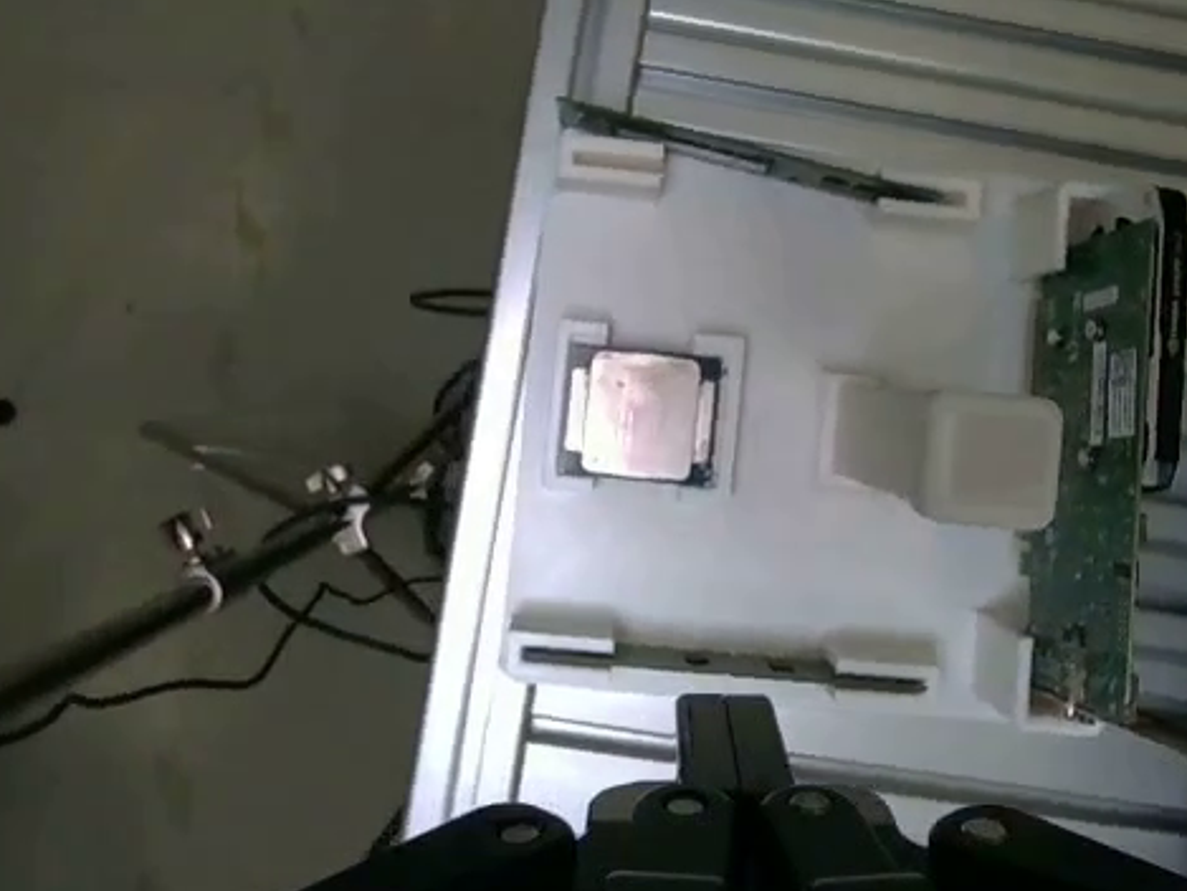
| the square processor at (639,413) est. width | 2 inches |
| the square processor at (639,413) range from camera | 13 inches |
| the green motherboard at (1094,312) observed depth | 12 inches |
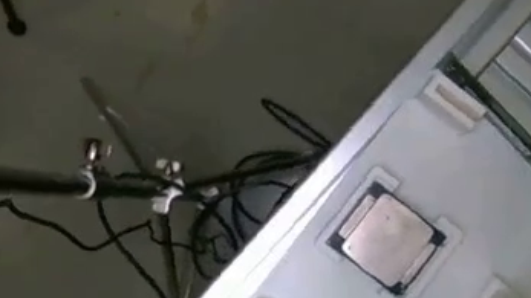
| the square silver processor chip at (381,237) est. width | 2 inches |
| the square silver processor chip at (381,237) range from camera | 13 inches |
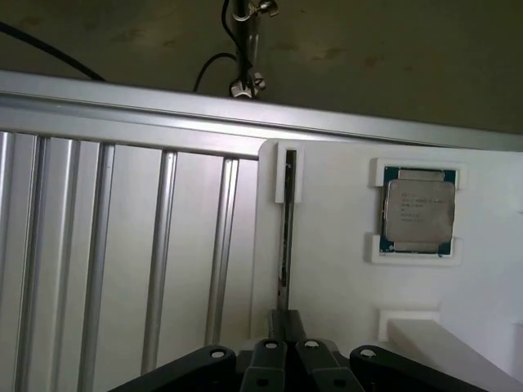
| the silver processor chip at (418,220) range from camera | 8 inches |
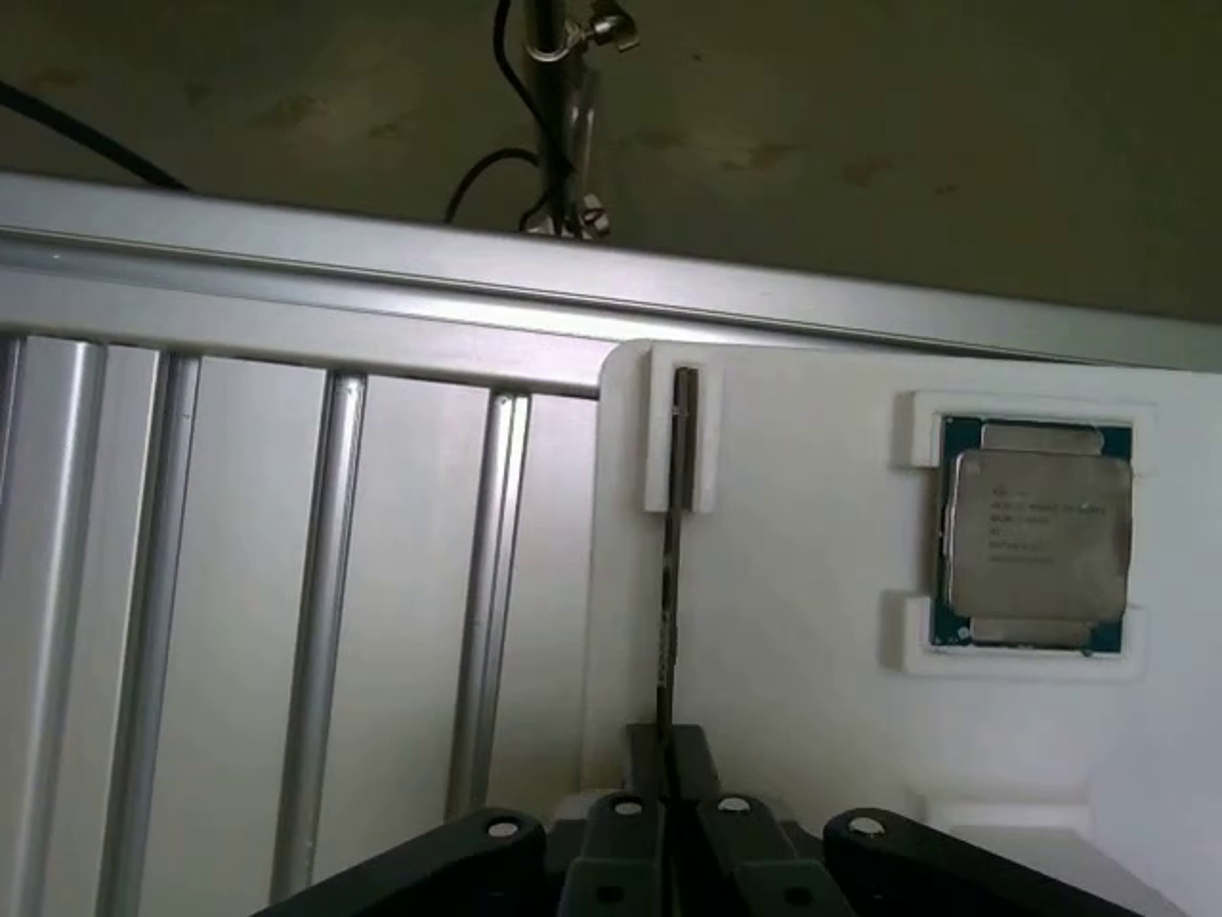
| the square silver processor chip at (1037,520) range from camera | 6 inches |
